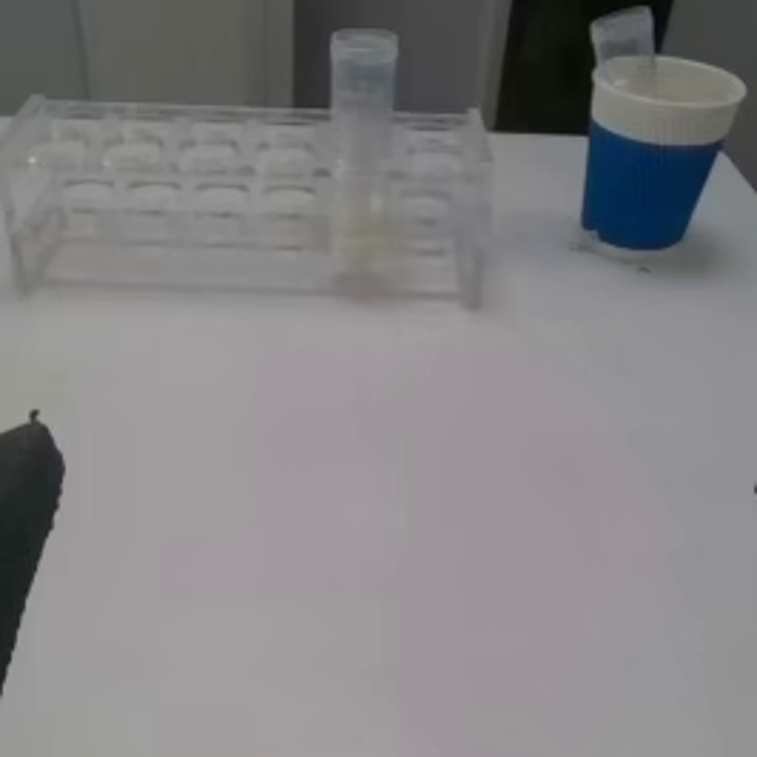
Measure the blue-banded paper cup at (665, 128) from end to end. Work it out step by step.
Physical size ≈ 10.4 cm
Edge pixels: (653, 249), (672, 59)
Apparent size = √((672 − 653)² + (249 − 59)²) = 191 px
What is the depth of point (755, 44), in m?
1.413
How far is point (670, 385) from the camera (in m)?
0.429
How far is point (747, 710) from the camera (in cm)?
29.6
